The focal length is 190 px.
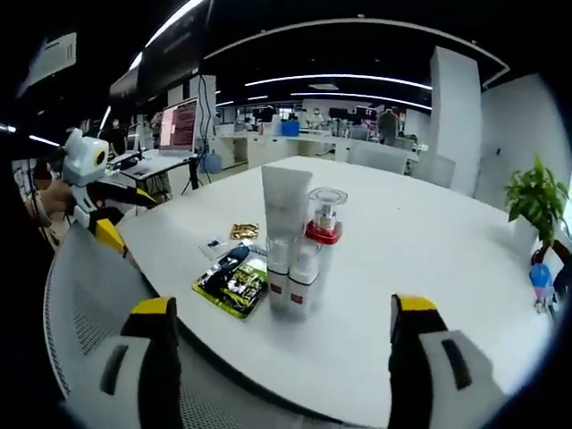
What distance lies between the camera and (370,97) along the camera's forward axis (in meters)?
4.100

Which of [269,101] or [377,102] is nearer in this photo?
[377,102]

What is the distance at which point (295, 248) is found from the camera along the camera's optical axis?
0.189m

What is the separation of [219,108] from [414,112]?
18.337 feet

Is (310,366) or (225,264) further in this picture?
(225,264)

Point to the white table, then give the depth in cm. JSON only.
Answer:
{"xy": [429, 268], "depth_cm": 28.9}

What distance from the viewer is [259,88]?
15.367ft

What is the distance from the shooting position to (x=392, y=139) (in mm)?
2934

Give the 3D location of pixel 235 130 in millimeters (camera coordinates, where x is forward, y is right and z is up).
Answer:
(3531, -993, 1741)

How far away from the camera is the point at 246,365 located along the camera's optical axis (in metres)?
0.164

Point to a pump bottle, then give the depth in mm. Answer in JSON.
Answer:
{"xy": [323, 234], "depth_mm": 189}

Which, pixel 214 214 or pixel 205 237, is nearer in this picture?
pixel 205 237

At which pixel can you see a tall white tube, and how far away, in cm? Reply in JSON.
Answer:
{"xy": [285, 219], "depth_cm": 21.0}

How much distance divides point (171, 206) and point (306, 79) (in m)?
5.422

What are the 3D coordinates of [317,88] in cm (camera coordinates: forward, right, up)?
(450.3, 98.5, 362.0)

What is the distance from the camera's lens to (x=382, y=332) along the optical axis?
0.635 ft

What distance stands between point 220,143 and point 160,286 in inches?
144.09

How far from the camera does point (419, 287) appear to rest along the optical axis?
25.2cm

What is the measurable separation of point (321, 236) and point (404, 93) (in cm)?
572.3

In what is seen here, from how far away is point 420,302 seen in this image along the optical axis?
74 millimetres
